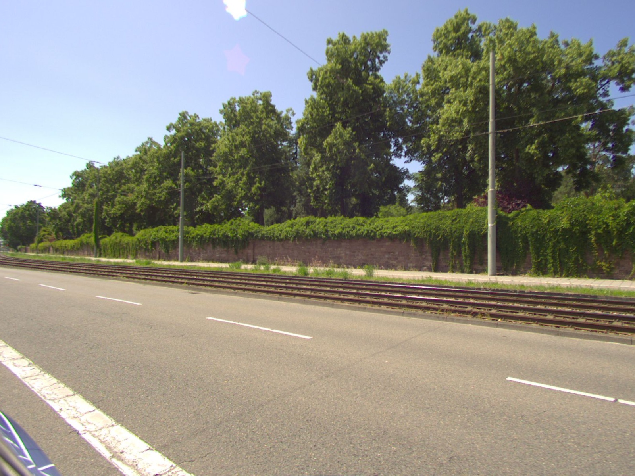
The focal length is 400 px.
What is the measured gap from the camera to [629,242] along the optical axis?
605 inches

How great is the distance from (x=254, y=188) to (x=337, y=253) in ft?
36.3

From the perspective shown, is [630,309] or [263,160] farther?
[263,160]

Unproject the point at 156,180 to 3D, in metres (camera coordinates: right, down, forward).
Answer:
(-17.24, -5.99, 42.91)

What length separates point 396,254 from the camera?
887 inches

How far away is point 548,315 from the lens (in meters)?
9.19

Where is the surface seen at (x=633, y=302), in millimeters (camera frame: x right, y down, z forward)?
(8588, 1713, 10544)

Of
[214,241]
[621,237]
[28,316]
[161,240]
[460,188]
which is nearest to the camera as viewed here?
[28,316]

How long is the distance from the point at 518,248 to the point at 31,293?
1960cm

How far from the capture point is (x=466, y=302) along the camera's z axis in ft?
34.5

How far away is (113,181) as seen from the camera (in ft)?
204

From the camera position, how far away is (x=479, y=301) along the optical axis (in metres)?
11.8

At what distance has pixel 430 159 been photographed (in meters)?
31.1

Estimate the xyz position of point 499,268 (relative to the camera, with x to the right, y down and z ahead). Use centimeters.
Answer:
(873, 143, 1882)

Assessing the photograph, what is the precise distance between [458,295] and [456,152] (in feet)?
50.2

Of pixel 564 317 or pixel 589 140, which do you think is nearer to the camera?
pixel 564 317

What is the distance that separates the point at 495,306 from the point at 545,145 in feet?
41.1

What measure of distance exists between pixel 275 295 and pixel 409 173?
16.9 meters

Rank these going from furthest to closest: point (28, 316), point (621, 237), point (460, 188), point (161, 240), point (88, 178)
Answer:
1. point (88, 178)
2. point (161, 240)
3. point (460, 188)
4. point (621, 237)
5. point (28, 316)

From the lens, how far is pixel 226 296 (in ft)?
42.2

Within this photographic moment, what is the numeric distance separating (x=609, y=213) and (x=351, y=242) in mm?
13306

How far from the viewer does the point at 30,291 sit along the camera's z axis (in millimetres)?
14370

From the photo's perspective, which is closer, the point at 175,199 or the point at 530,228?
the point at 530,228
